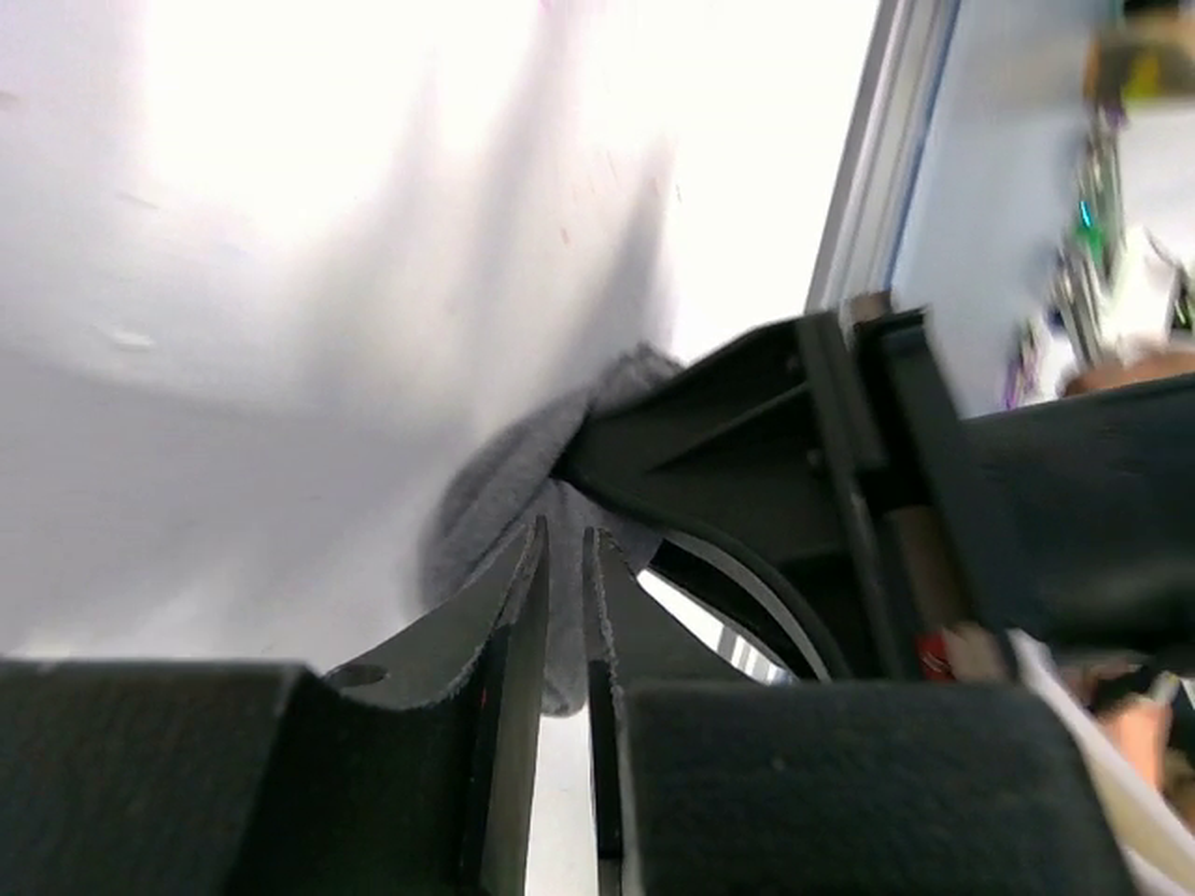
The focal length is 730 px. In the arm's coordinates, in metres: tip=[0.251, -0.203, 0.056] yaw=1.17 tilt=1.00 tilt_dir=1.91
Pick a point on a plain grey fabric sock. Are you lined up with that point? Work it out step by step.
Plain grey fabric sock: pixel (505, 490)
Going straight down, the gripper lands at: (416, 485)
Gap right in the picture ≈ 0.025 m
Gap up in the picture ≈ -0.007 m
Picture right, in the arm's axes = (cos(yaw), sin(yaw)) = (cos(1.17), sin(1.17)) = (0.390, 0.921)
Picture up, in the arm's axes = (-sin(yaw), cos(yaw)) = (-0.921, 0.390)
Move = gap right × picture right + gap up × picture up = 0.025 × (0.390, 0.921) + (-0.007) × (-0.921, 0.390) = (0.016, 0.020) m
Target = tip + move = (0.251, -0.203) + (0.016, 0.020) = (0.267, -0.183) m
Length of the move = √(0.016² + 0.020²) = 0.026 m
Lined up (within 0.02 m)? 0.026 ≥ 0.02, so no
